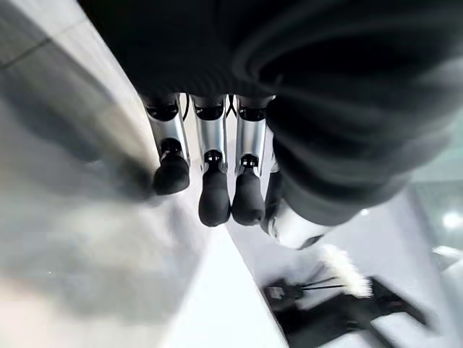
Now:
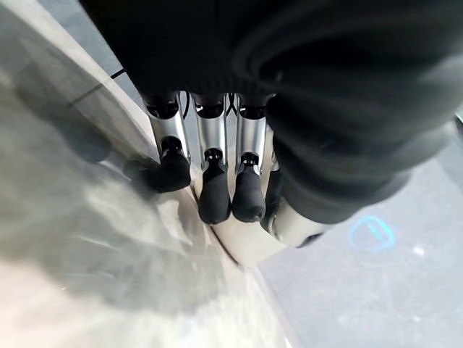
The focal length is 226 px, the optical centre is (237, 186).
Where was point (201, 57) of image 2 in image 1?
on the gripper
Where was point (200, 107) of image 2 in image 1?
on the gripper
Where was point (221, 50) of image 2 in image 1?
on the gripper
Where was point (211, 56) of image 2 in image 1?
on the gripper
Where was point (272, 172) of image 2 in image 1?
on the gripper
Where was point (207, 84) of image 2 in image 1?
on the gripper
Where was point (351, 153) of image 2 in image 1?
on the gripper
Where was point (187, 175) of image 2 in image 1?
on the gripper
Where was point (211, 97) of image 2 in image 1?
on the gripper
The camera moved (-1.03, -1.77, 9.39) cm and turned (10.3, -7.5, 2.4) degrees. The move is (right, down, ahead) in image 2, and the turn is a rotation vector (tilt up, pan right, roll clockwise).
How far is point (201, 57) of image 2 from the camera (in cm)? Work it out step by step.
Match in image 1: it moves with the camera, so can't triangulate
Depth by eye ≈ 6.2 cm
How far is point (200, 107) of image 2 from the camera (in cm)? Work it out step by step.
Match in image 1: it moves with the camera, so can't triangulate
Depth by eye ≈ 12.6 cm
